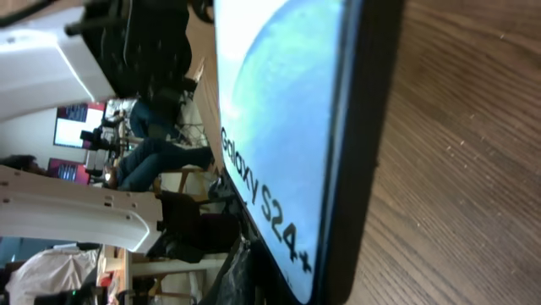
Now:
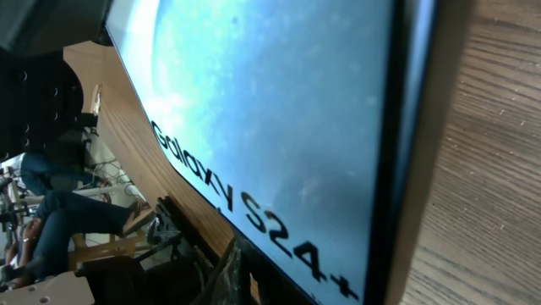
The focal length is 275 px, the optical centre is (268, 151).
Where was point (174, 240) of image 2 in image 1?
[228, 199]
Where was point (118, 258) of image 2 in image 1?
[185, 197]
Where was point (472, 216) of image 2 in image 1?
[489, 257]
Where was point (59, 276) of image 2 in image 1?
[145, 193]
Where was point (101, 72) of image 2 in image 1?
[210, 48]
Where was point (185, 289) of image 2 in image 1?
[225, 240]
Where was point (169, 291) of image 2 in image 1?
[212, 236]
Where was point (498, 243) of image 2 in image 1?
[507, 289]
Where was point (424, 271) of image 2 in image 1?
[428, 292]
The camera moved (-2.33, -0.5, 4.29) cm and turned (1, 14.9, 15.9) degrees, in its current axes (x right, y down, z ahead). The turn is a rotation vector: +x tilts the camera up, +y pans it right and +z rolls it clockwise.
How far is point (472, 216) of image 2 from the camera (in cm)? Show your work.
In image 1: (489, 257)
Lens distortion: small
Corrected for the turn = (489, 257) rotated by (-1, -14.9, -15.9) degrees = (408, 199)
Shift in x = 408 - 472 = -64 px
Pixels from centre = 408 - 268 = 140 px
Depth = (focal length * move right - pixels from centre * move ahead) / shift = (275 * (-2.33) - 140 * 4.29) / (-64) = (-640.75 - 600.6) / (-64) = -1241.35 / (-64) = 19.4 cm
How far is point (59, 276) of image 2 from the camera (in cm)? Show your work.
In image 1: (145, 193)
Lens distortion: small
Corrected for the turn = (145, 193) rotated by (-1, -14.9, -15.9) degrees = (67, 254)
Shift in y = 254 - 276 = -22 px
Pixels from centre = 254 - 151 = 103 px
Depth = (focal length * move down - pixels from centre * move ahead) / shift = (275 * (-0.5) - 103 * 4.29) / (-22) = (-137.5 - 441.87) / (-22) = -579.37 / (-22) = 26.3 cm
